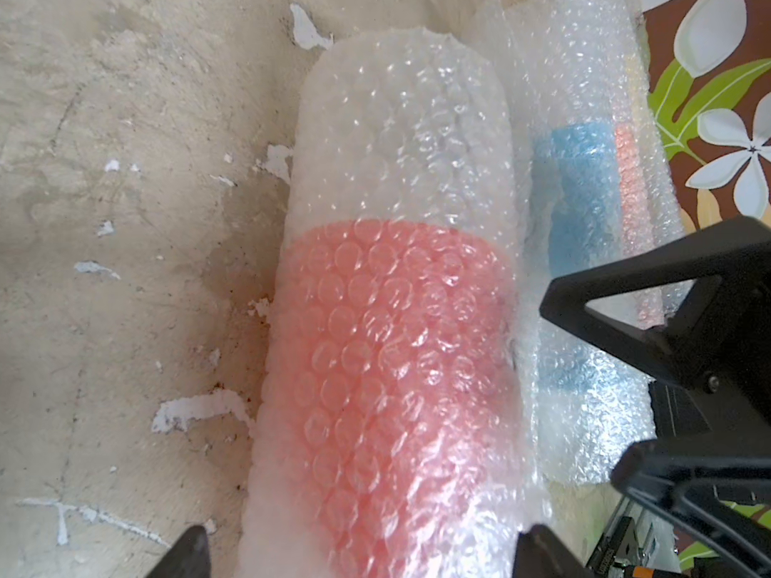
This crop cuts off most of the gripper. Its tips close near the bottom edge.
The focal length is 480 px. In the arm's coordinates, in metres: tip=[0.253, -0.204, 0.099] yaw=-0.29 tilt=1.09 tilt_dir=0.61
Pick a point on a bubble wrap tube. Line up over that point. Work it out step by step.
Bubble wrap tube: pixel (393, 500)
Going straight down, the gripper lands at: (152, 515)
Gap right in the picture ~ 0.031 m
Gap up in the picture ~ 0.006 m
Picture right, in the arm's axes = (cos(yaw), sin(yaw)) = (cos(-0.29), sin(-0.29)) = (0.958, -0.286)
Picture up, in the arm's axes = (-sin(yaw), cos(yaw)) = (0.286, 0.958)
Move = gap right * picture right + gap up * picture up = 0.031 * (0.958, -0.286) + 0.006 * (0.286, 0.958) = (0.031, -0.003) m
Target = tip + move = (0.253, -0.204) + (0.031, -0.003) = (0.284, -0.207) m
Length of the move = sqrt(0.031**2 + (-0.003)**2) = 0.031 m
Lined up before the move (within 0.02 m)? 0.031 >= 0.02, so no
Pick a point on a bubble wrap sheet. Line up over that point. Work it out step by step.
Bubble wrap sheet: pixel (564, 49)
Going straight down, the gripper lands at: (152, 515)
Gap right in the picture ~ 0.198 m
Gap up in the picture ~ 0.247 m
Picture right, in the arm's axes = (cos(yaw), sin(yaw)) = (cos(-0.29), sin(-0.29)) = (0.958, -0.286)
Picture up, in the arm's axes = (-sin(yaw), cos(yaw)) = (0.286, 0.958)
Move = gap right * picture right + gap up * picture up = 0.198 * (0.958, -0.286) + 0.247 * (0.286, 0.958) = (0.260, 0.180) m
Target = tip + move = (0.253, -0.204) + (0.260, 0.180) = (0.513, -0.024) m
Length of the move = sqrt(0.260**2 + 0.180**2) = 0.316 m
Lined up before the move (within 0.02 m)? 0.316 >= 0.02, so no
